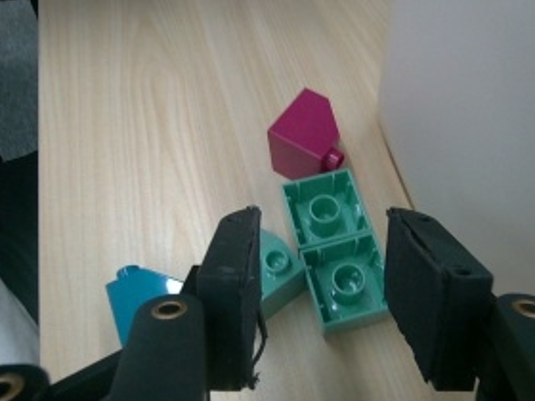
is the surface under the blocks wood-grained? Yes, it has a light wood grain.
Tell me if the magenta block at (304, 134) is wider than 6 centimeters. no
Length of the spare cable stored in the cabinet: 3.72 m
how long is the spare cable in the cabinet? The spare cable is 3.72 m long.
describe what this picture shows A black two-finger gripper is over a light wood-grain table with a few colored toy blocks on it, next to a pale upright panel.
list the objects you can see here Toy blocks in magenta, green and blue, a wood-grain tabletop, a pale upright panel and two black gripper fingers.
